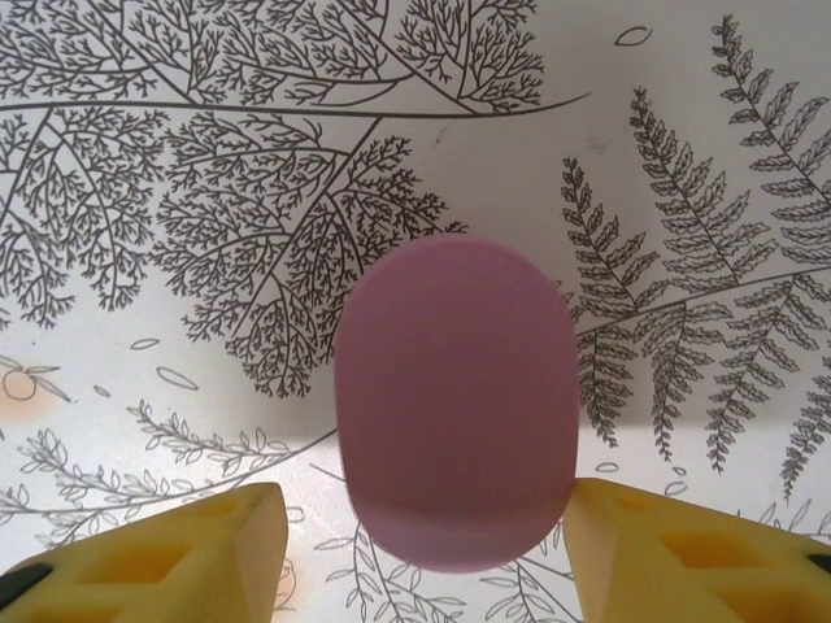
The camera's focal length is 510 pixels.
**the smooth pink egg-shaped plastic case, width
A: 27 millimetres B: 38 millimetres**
B: 38 millimetres

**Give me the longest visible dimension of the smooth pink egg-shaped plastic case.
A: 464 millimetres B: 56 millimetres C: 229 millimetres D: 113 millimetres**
B: 56 millimetres

